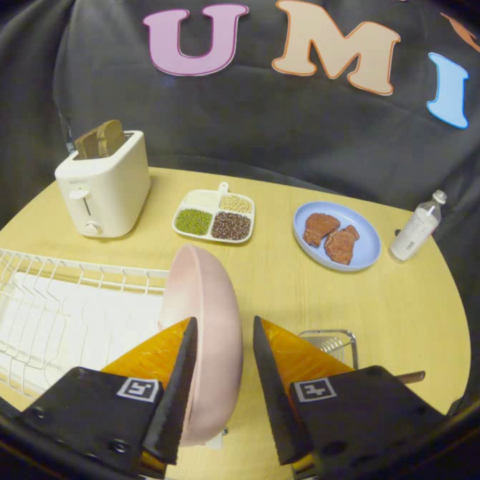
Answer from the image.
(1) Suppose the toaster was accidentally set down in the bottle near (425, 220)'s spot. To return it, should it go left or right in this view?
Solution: left
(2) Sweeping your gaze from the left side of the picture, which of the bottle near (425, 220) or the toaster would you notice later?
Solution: the bottle
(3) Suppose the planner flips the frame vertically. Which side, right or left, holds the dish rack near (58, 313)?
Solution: left
